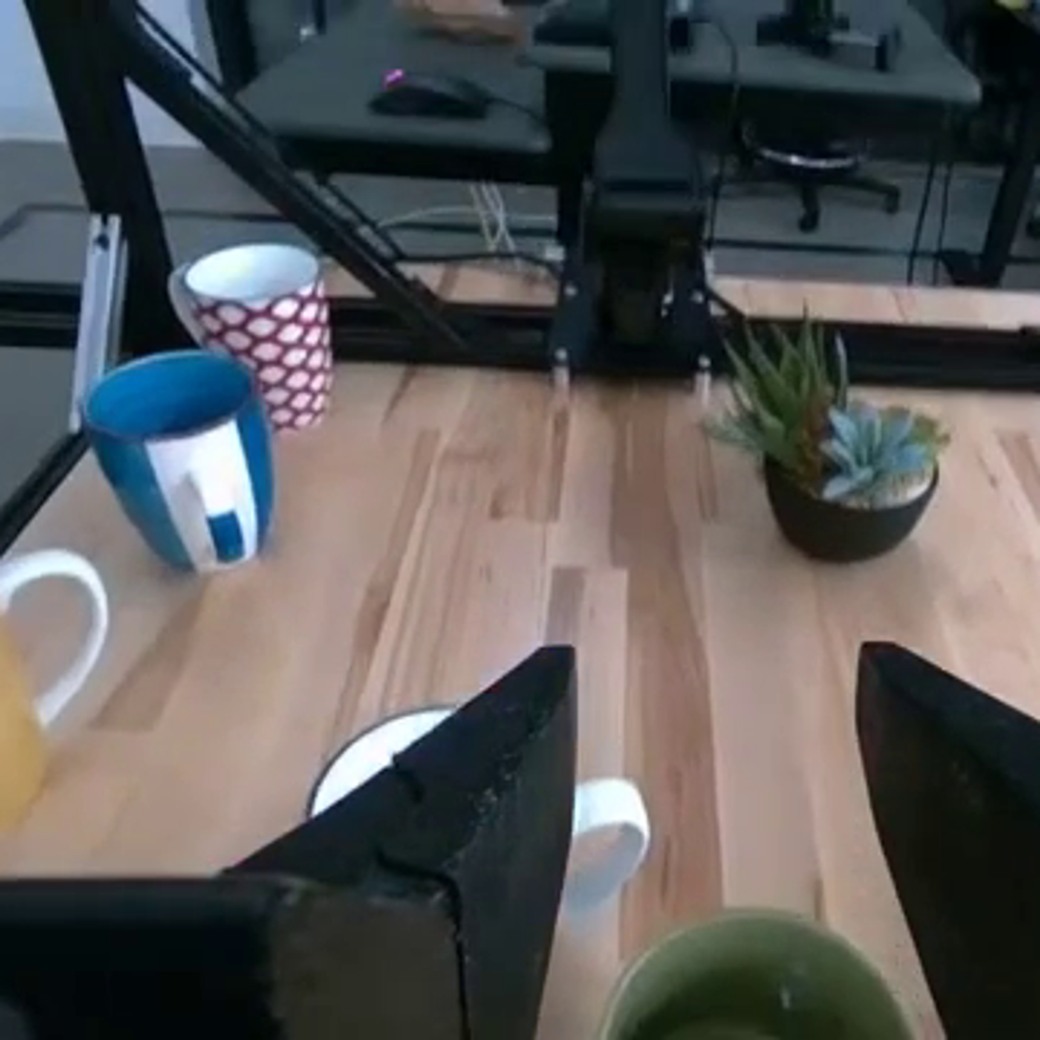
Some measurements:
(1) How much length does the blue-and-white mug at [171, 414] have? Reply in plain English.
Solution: At full length, the blue-and-white mug at [171, 414] measures close to 11.9 centimeters.
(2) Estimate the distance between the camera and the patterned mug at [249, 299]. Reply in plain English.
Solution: The camera sees the patterned mug at [249, 299] at a depth of 56.5 centimeters.
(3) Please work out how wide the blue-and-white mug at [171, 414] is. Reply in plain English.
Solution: Width-wise, the blue-and-white mug at [171, 414] comes in at 7.9 centimeters.
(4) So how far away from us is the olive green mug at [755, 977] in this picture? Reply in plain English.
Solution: Relative to the camera, the olive green mug at [755, 977] sits at a depth of 31.4 centimeters.
